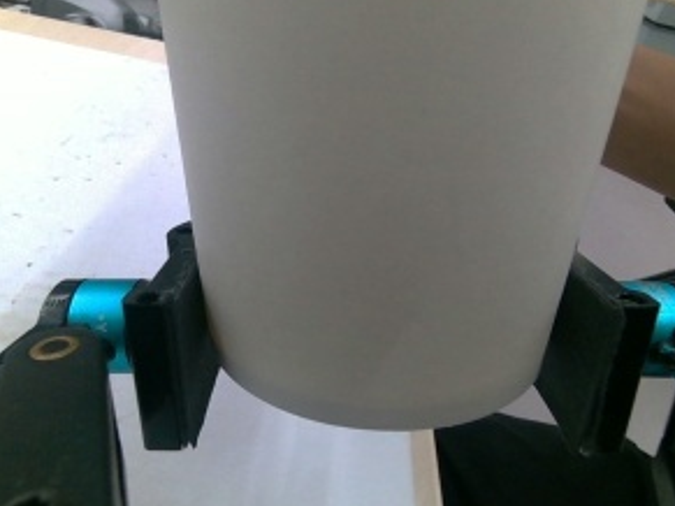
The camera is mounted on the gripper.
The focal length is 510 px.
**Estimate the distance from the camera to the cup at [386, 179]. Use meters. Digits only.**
0.058

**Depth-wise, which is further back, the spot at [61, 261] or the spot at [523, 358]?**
spot at [61, 261]

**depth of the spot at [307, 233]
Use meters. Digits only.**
0.062

